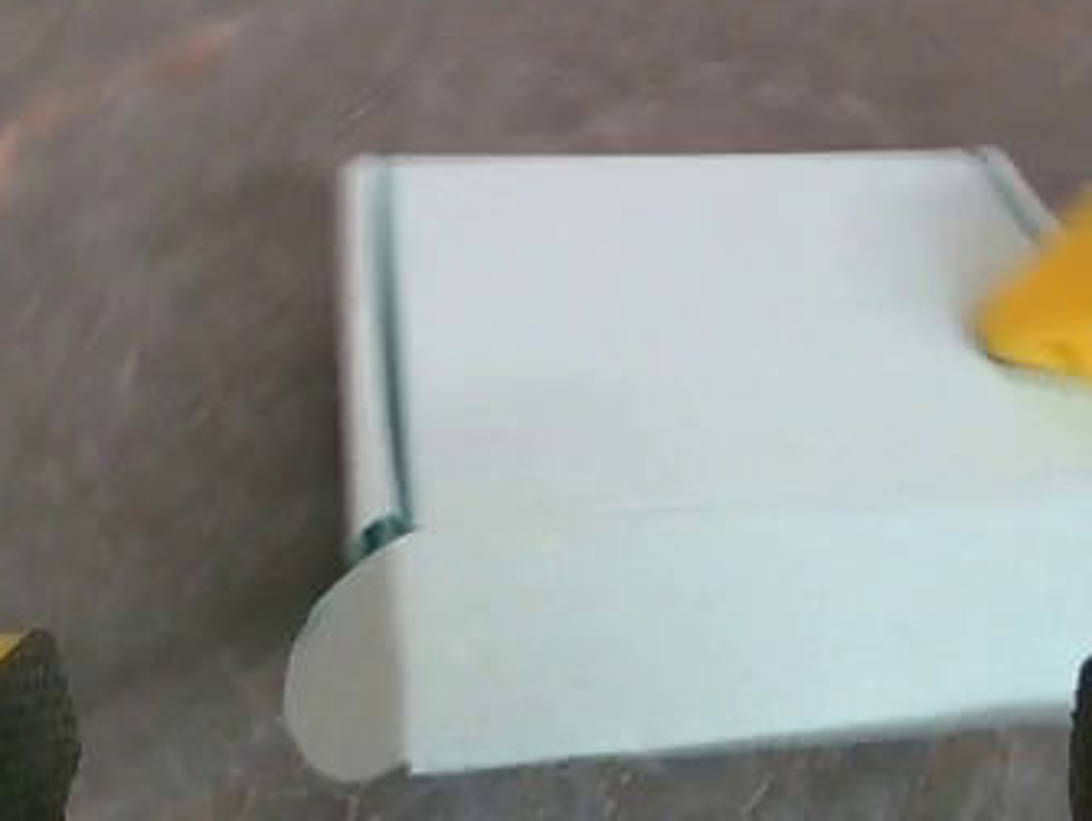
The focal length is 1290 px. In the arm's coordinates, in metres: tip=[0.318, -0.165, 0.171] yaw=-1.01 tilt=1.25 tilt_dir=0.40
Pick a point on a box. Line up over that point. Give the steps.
Box: at (763, 449)
Where the gripper would land: below the image
Error right in the image ≈ 0.074 m
Error up in the image ≈ 0.091 m
Image right, in the arm's axes = (cos(yaw), sin(yaw)) = (cos(-1.01), sin(-1.01)) = (0.532, -0.847)
Image up, in the arm's axes = (-sin(yaw), cos(yaw)) = (0.847, 0.532)
Move = error right · image right + error up · image up = 0.074 · (0.532, -0.847) + 0.091 · (0.847, 0.532) = (0.116, -0.014) m
New position = tip + move = (0.318, -0.165) + (0.116, -0.014) = (0.434, -0.179) m
Length of the move = √(0.116² + (-0.014)²) = 0.117 m
Lined up already (within 0.02 m)? 0.117 ≥ 0.02, so no
